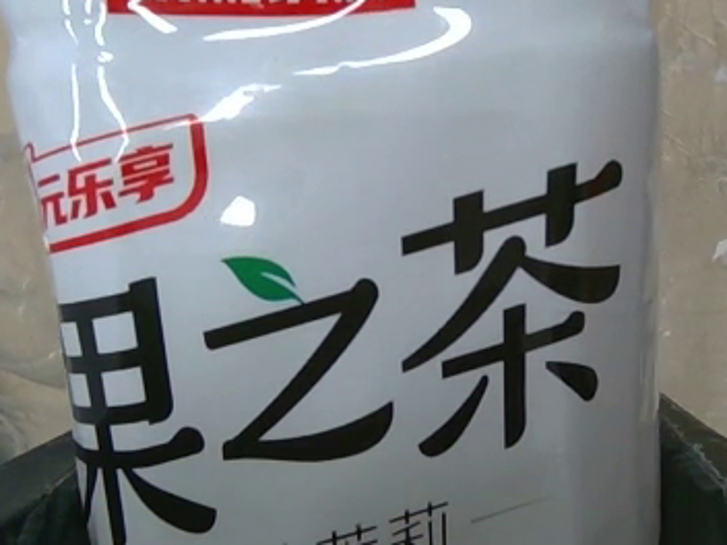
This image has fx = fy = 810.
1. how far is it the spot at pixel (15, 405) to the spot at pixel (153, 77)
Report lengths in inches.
15.0 inches
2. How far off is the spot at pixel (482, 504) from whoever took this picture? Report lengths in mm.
81 millimetres
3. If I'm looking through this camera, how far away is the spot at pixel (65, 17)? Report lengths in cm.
7.1 centimetres
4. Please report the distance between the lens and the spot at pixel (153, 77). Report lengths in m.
0.071 metres
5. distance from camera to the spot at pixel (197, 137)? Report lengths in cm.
7.2 centimetres
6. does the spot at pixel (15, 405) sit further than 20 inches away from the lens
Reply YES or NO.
NO
